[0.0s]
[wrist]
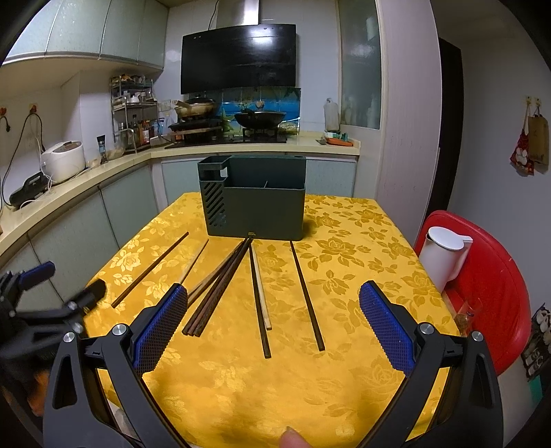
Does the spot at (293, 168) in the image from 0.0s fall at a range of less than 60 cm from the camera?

yes

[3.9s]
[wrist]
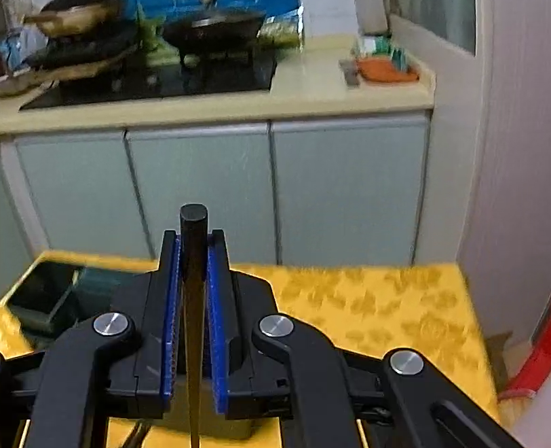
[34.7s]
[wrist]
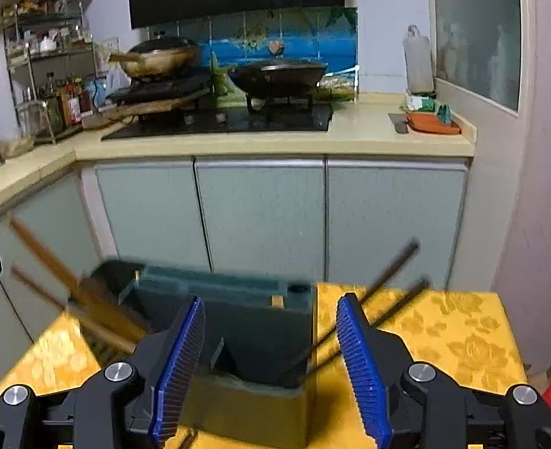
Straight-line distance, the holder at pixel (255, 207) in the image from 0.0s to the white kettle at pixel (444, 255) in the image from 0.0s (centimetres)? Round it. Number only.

54

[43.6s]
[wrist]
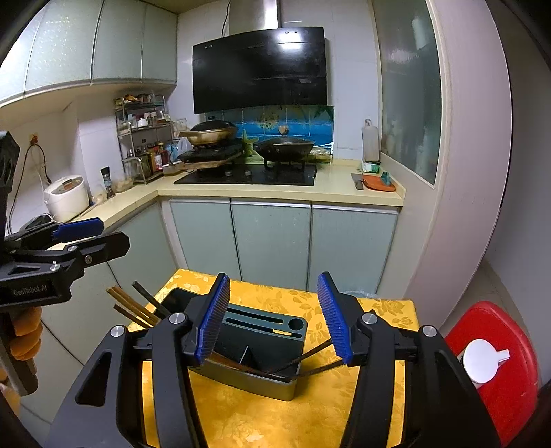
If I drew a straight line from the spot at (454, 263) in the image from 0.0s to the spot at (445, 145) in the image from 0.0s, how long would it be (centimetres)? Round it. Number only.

158

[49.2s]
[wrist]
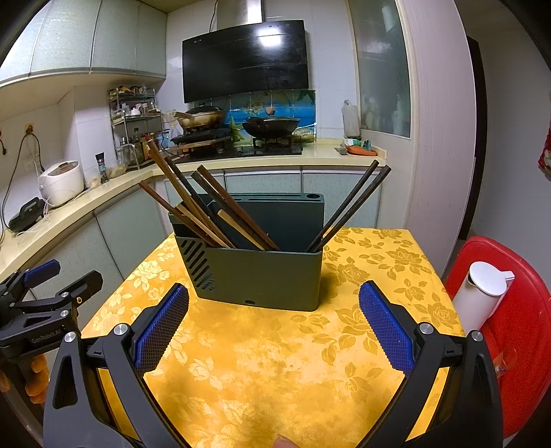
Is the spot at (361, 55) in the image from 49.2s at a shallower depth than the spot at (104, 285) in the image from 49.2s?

no

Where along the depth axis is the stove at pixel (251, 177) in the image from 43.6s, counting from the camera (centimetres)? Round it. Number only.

103

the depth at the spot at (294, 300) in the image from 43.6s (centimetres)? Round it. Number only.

48

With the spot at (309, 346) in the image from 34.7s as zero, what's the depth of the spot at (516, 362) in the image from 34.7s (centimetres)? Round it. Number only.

8

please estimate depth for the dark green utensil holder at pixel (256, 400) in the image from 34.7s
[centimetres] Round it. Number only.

26

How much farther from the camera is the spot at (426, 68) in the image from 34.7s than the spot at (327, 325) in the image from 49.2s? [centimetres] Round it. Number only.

84

